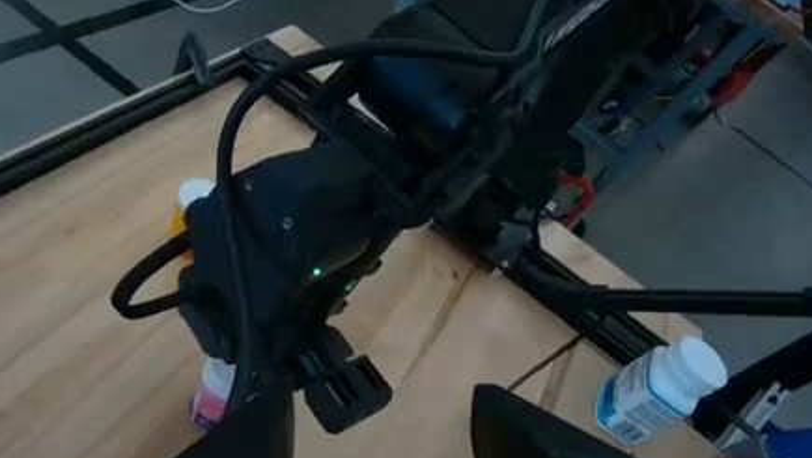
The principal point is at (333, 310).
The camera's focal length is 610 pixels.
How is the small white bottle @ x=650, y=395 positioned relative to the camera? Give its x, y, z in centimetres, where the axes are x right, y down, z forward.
22.6, 6.0, 42.7
